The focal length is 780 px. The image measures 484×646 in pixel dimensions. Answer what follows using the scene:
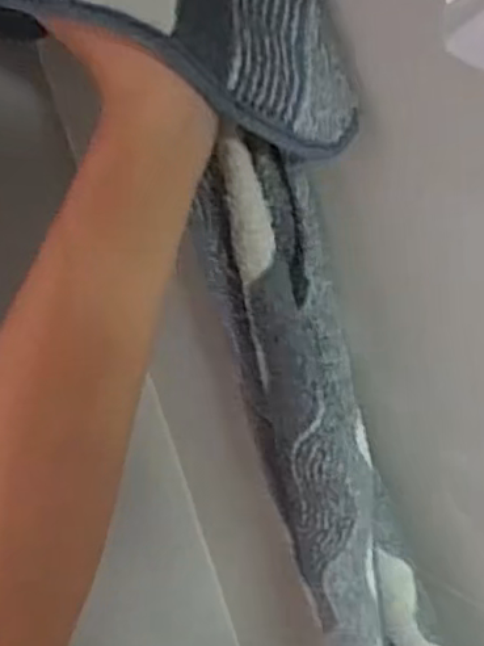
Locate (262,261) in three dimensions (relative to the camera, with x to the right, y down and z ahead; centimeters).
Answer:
(1.1, -2.7, 36.7)

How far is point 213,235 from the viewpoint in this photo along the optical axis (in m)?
0.401

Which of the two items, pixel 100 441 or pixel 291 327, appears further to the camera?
pixel 291 327

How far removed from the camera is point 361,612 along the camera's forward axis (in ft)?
1.465

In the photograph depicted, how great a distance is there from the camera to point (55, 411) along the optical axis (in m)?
0.300

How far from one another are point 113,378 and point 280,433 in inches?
4.85

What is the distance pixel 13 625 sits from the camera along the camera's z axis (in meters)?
0.294

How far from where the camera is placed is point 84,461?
31.1 cm

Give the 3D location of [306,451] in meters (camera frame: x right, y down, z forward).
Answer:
(0.034, 0.067, 0.401)

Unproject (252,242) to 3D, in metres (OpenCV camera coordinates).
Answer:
(0.006, -0.036, 0.363)

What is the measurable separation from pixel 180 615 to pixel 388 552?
1060mm

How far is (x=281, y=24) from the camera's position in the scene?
30.7 centimetres

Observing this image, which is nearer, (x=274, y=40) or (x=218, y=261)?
(x=274, y=40)

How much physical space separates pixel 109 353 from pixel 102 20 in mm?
117

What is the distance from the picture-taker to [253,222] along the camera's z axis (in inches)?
14.16

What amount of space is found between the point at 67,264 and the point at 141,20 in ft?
0.294

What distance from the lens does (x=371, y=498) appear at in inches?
17.52

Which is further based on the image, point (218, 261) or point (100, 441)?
point (218, 261)

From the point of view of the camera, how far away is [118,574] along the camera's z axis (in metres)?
1.387

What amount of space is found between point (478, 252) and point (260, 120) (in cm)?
58.4

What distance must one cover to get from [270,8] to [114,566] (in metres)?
1.242
